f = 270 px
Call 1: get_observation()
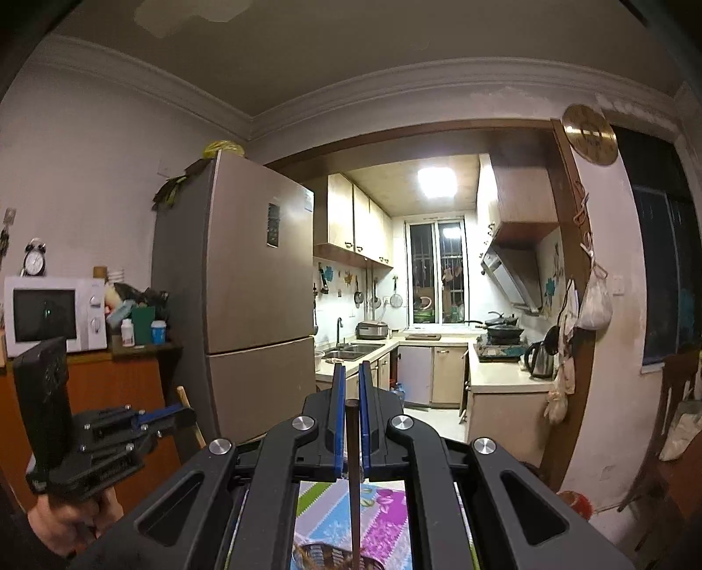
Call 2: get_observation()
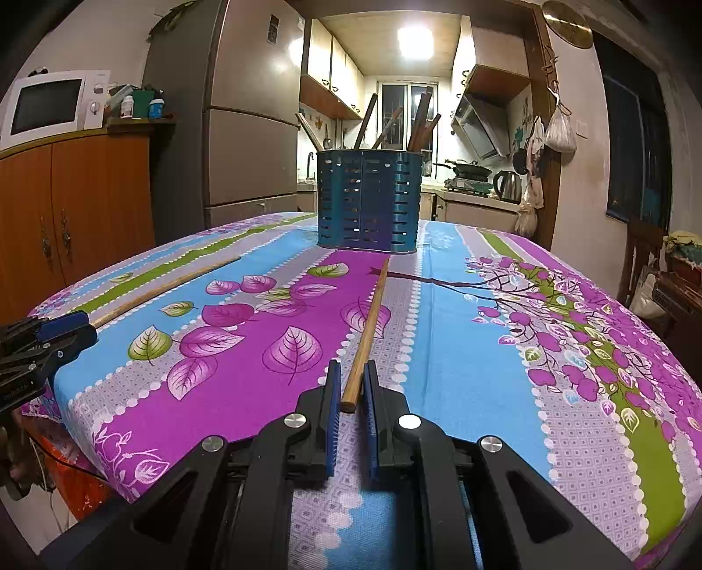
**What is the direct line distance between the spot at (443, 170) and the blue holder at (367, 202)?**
About 3.20 metres.

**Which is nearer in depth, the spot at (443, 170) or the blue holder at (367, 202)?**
The blue holder at (367, 202).

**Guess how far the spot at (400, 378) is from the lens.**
About 0.13 metres.

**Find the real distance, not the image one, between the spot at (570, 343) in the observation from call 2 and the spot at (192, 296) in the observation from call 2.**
About 0.32 metres.

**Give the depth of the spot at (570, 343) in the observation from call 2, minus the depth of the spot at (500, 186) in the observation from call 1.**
-1.07 metres.

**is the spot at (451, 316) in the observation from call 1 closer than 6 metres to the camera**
Yep.

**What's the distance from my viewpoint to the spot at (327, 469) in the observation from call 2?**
About 0.06 metres.

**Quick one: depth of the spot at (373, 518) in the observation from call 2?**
About 0.07 metres.

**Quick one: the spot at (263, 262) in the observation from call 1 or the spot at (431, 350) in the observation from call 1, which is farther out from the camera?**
The spot at (431, 350) in the observation from call 1.

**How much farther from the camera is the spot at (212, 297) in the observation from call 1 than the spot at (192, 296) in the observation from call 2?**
0.55 metres.

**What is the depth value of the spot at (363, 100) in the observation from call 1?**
About 1.24 metres.

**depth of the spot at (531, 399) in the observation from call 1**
About 1.14 metres.

